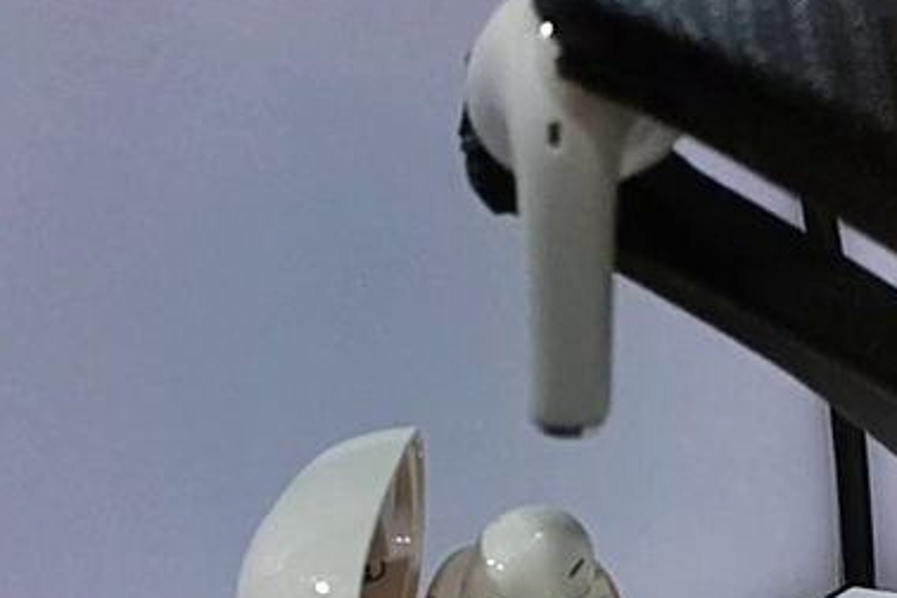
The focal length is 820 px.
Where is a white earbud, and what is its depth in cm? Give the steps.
Pixel: (530, 570)
Endpoints: (471, 564), (594, 564)
Size in the image = 594 - 471 = 123 px
Actual size ≈ 1.3 cm
Distance from the camera = focal length × actual size / size in the image = 820 × 1.3 / 123 = 8.7 cm
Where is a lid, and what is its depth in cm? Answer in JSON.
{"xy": [328, 577], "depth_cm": 6.7}
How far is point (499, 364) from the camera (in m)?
0.67
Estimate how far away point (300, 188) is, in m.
0.58
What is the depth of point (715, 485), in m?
0.79
